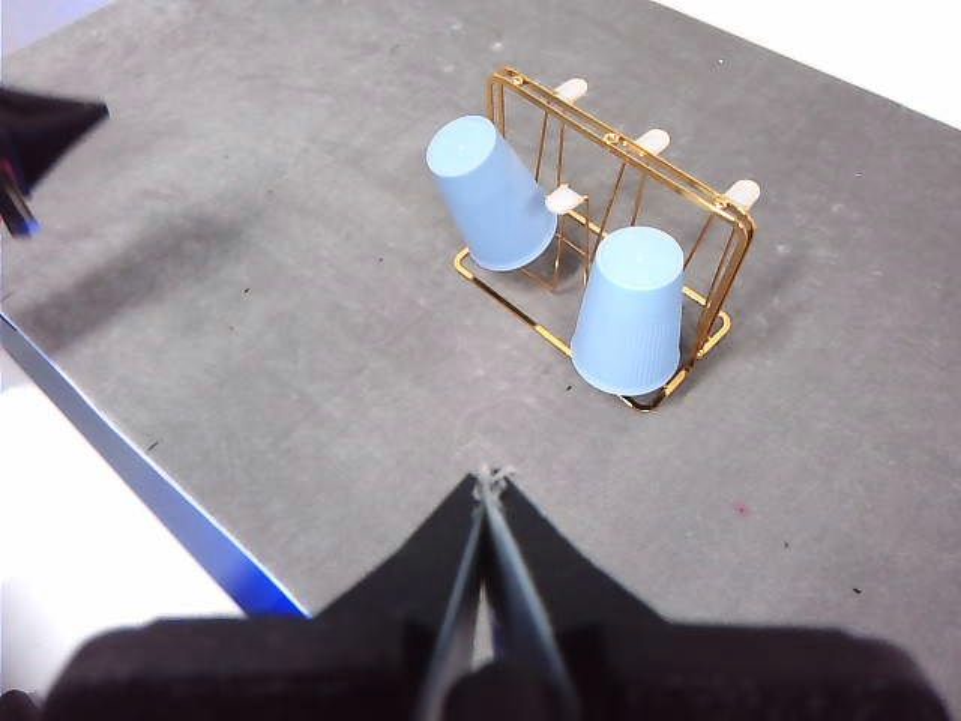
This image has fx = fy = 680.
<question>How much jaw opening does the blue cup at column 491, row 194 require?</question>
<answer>About 6.3 cm.</answer>
